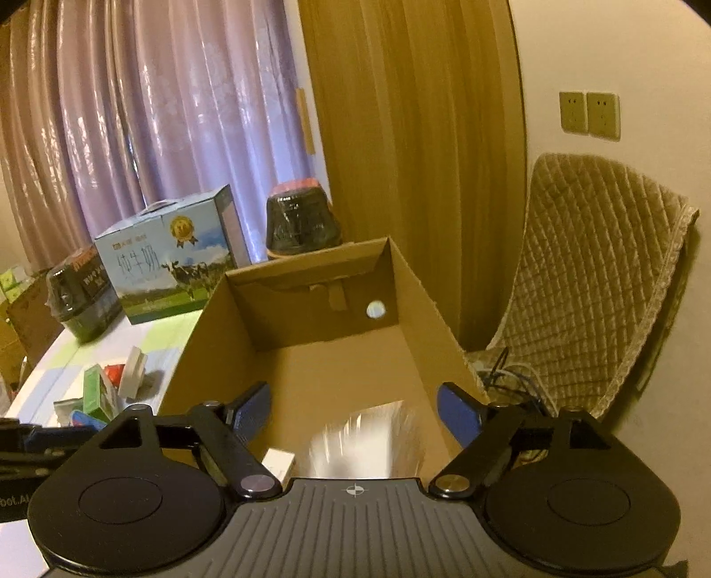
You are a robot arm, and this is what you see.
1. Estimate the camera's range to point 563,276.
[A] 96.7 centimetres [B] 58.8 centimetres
B
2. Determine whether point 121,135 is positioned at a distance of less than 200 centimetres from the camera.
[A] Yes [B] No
A
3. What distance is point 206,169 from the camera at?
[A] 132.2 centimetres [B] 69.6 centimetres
A
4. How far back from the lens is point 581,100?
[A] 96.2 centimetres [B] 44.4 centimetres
B
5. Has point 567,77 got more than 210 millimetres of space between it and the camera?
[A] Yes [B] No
A
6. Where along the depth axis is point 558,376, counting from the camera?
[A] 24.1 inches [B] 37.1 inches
A
